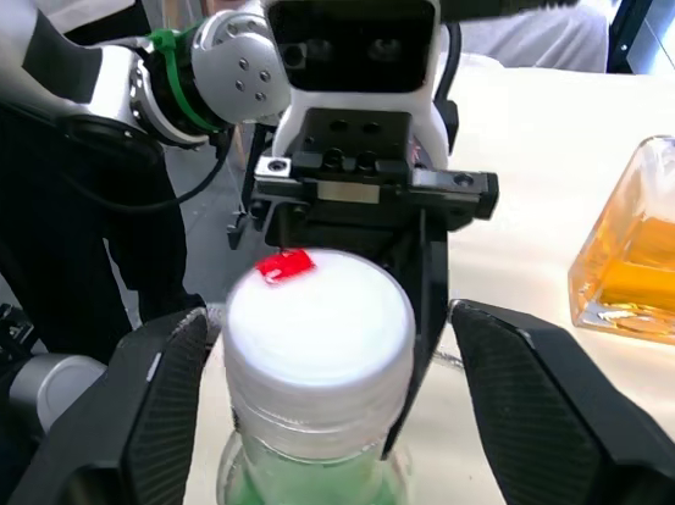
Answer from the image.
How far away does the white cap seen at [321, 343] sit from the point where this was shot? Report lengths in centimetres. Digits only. 8.3
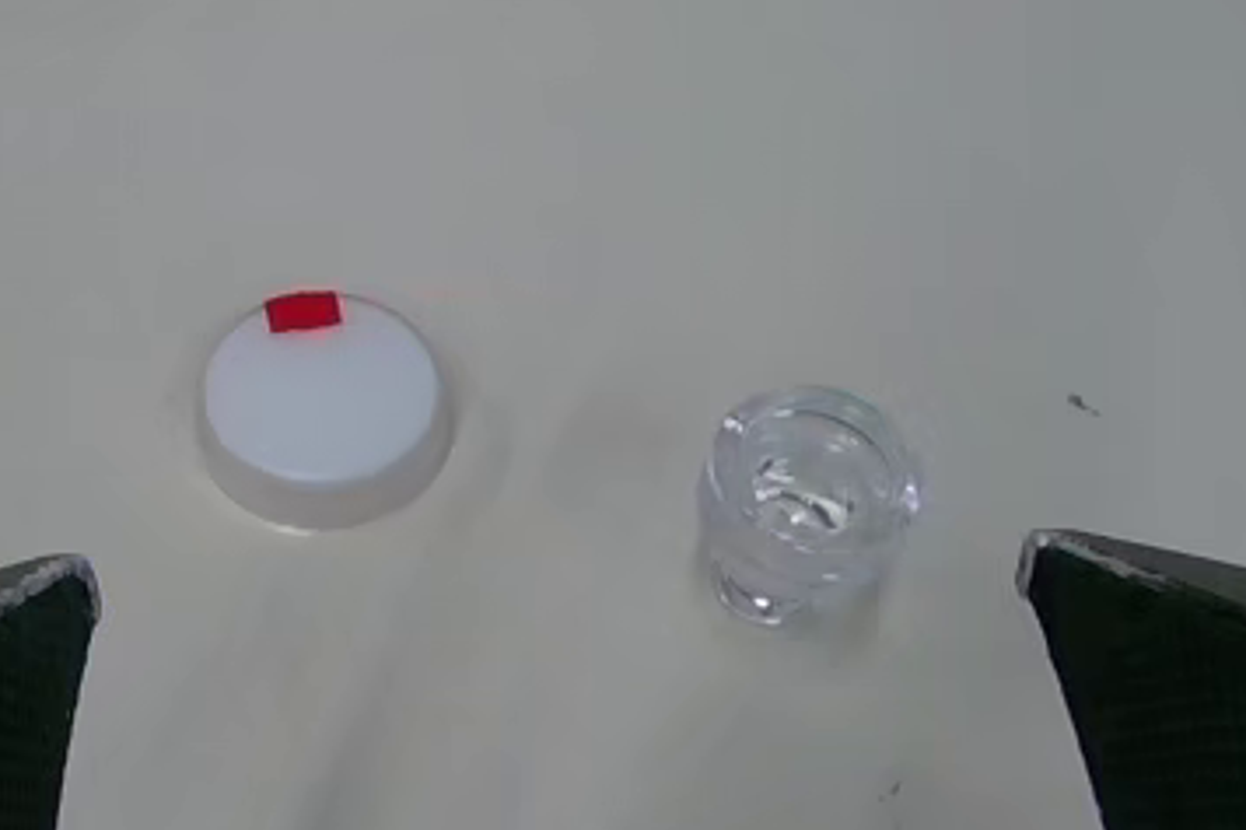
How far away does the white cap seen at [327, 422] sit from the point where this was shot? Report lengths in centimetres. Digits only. 20.5
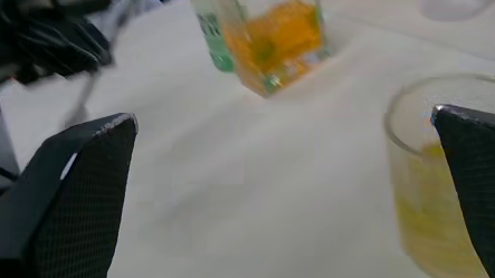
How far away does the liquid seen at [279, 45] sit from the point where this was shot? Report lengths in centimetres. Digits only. 42.1
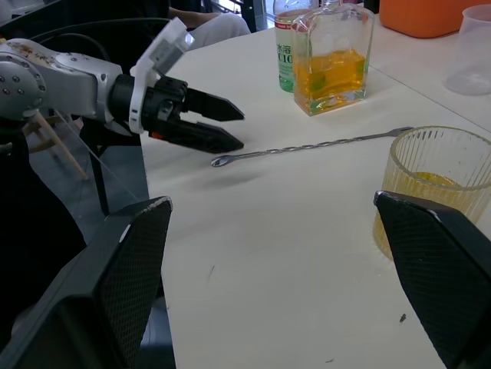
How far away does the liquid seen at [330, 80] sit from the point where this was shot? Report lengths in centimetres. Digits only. 39.8
